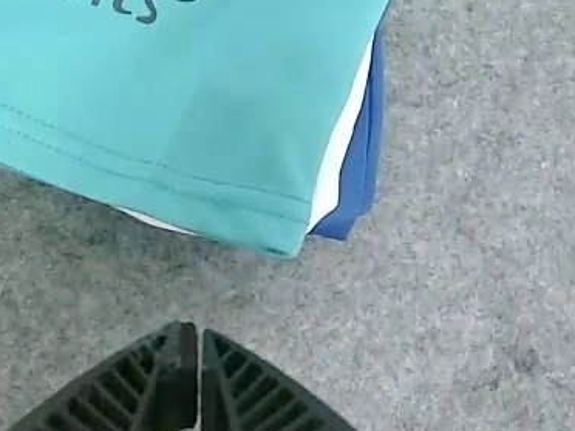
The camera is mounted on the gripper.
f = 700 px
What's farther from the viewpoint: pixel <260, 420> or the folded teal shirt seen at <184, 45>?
The folded teal shirt seen at <184, 45> lies farther out.
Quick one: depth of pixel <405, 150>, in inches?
It's 12.4 in away.
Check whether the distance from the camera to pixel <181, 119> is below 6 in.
No.
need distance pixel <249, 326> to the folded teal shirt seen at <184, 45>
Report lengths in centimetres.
Just about 11.5 cm.
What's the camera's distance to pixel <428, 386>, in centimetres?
Roughly 30.3 cm from the viewpoint.
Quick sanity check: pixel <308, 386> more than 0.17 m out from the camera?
Yes.
